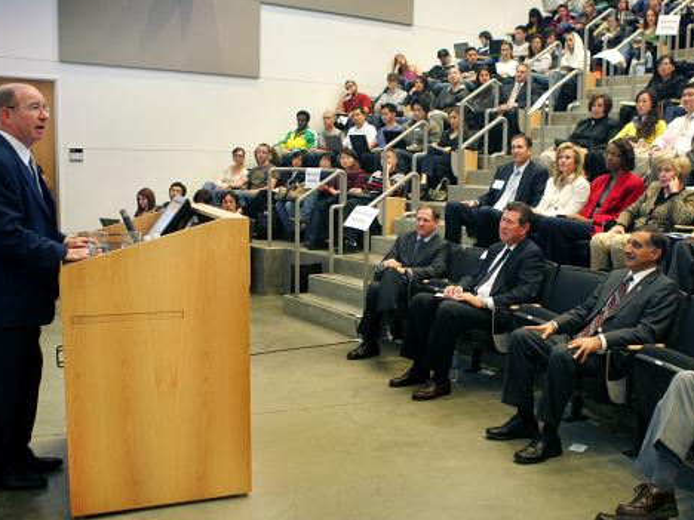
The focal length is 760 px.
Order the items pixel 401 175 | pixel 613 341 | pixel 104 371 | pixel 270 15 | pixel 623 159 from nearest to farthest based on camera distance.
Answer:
1. pixel 104 371
2. pixel 613 341
3. pixel 623 159
4. pixel 401 175
5. pixel 270 15

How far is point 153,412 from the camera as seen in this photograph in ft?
9.34

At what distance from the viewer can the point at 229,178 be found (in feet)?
32.5

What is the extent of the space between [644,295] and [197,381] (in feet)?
7.09

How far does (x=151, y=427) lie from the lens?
9.36ft

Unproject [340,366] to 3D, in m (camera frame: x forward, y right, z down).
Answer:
(5.18, -0.04, 0.72)

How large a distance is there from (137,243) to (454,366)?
2.93 m

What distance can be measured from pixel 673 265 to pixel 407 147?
5050 millimetres

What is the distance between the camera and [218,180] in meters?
10.2

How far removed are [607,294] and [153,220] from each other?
7.68 feet

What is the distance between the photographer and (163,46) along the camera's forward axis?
9.70 m

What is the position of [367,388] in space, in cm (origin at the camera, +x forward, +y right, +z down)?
(466, 12, 79)

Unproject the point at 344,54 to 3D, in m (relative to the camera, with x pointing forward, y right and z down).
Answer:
(11.05, -0.03, -2.98)

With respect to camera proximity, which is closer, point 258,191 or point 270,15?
point 258,191

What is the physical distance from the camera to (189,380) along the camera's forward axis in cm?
288

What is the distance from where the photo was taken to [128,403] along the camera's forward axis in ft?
9.24

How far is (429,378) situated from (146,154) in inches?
243

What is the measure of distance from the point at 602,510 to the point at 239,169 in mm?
7645

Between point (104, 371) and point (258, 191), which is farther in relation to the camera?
point (258, 191)

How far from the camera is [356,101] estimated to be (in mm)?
10579

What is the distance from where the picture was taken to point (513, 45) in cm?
1120

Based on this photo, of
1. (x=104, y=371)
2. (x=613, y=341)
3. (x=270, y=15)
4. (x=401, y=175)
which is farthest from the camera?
(x=270, y=15)
